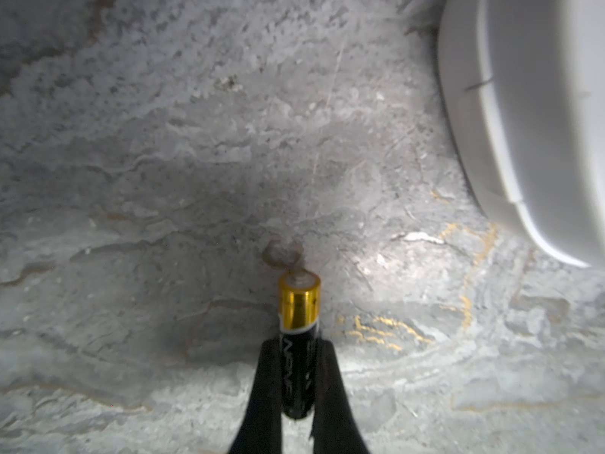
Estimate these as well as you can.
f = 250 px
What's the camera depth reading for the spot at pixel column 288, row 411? 6.9 centimetres
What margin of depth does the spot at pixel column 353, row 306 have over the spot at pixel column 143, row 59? 2.6 centimetres
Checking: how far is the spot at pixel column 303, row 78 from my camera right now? 7.5 centimetres
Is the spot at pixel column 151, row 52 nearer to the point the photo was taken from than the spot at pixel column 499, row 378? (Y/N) Y
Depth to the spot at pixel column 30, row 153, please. 7.8 centimetres
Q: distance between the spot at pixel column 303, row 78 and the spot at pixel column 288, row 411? 8.8 centimetres
